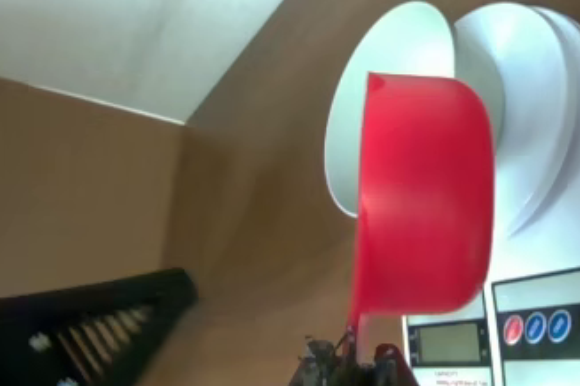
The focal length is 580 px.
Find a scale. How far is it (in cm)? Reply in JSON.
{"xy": [536, 351], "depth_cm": 27.0}
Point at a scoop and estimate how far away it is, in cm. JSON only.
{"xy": [426, 188], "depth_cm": 10.9}
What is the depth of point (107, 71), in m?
0.942
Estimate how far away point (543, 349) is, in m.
0.266
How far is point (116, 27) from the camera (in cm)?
84.1
